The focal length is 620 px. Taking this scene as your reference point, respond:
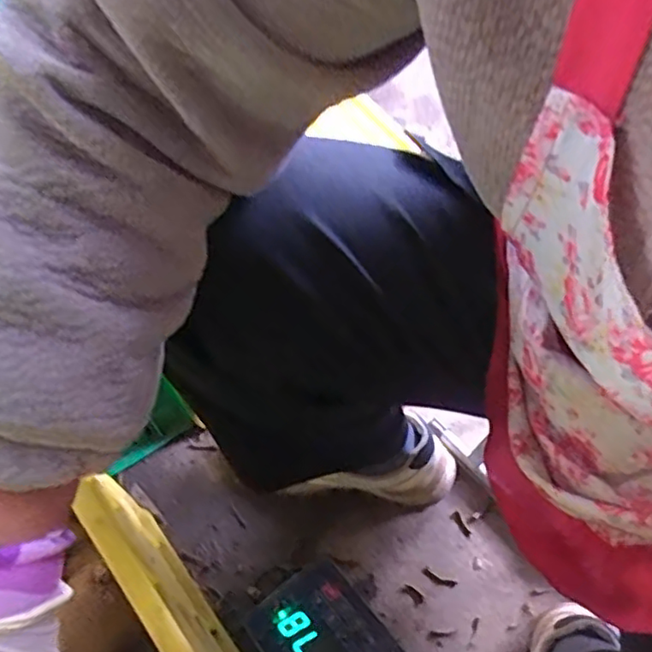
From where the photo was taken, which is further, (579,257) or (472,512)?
(472,512)

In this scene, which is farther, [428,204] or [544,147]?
[428,204]

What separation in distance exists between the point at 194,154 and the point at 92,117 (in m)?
0.040

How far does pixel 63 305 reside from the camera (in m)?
0.252

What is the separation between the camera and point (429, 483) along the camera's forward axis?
69.0 centimetres

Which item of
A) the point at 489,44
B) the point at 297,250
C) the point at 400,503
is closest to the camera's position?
the point at 489,44

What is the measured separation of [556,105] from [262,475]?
15.76 inches

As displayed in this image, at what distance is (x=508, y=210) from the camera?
0.291 meters

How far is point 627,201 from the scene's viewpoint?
0.736 feet

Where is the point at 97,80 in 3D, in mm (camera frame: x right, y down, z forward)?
(-84, -88, 255)

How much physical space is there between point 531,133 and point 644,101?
4.4 cm

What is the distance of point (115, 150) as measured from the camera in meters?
0.257

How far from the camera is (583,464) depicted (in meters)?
0.363

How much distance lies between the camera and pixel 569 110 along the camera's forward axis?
0.228 m

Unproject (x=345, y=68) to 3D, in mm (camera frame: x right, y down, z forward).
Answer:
(10, -104, 279)

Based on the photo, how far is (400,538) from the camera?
27.23 inches

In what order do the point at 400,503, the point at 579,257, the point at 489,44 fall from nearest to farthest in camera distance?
the point at 489,44
the point at 579,257
the point at 400,503

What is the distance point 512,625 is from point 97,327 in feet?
1.859

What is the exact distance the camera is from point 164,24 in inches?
9.31

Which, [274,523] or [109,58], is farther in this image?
[274,523]

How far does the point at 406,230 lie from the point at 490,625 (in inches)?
18.27

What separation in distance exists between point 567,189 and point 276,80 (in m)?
0.122

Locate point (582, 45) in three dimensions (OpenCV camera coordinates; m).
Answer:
(0.084, -0.089, 0.213)
